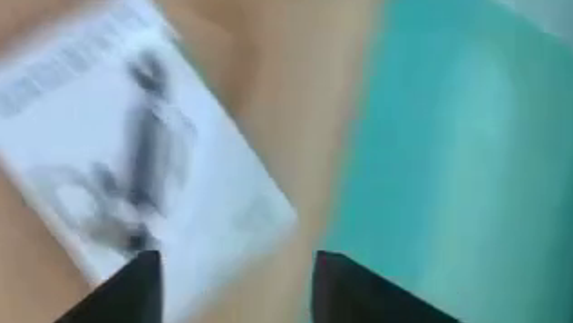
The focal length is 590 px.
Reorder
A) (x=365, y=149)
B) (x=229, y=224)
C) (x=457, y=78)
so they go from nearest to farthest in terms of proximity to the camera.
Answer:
(x=229, y=224), (x=365, y=149), (x=457, y=78)

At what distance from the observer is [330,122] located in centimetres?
28.1

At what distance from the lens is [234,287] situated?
247 millimetres

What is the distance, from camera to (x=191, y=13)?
0.250m

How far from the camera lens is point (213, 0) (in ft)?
0.841

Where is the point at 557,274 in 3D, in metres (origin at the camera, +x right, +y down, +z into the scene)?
(0.146, 0.062, 0.346)

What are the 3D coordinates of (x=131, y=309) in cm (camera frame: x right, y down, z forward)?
(-2.1, 2.0, 7.7)

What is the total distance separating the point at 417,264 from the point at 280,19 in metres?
0.134

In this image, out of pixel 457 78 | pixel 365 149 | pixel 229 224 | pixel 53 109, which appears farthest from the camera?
pixel 457 78

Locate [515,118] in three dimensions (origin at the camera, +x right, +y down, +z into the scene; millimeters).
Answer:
(122, -23, 342)

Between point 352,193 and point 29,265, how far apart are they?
0.485ft

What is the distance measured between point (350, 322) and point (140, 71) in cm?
15.5

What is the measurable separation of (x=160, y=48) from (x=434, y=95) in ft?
0.500

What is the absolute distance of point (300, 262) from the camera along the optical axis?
0.265 meters

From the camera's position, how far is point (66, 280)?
211mm

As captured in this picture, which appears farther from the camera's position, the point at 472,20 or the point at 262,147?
the point at 472,20

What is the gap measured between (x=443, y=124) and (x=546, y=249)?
95 mm

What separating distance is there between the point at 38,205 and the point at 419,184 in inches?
7.20

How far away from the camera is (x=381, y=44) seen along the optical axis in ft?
0.989

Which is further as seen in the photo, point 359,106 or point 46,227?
point 359,106

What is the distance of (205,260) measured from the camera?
240 mm

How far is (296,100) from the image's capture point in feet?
0.895

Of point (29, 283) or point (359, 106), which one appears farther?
point (359, 106)
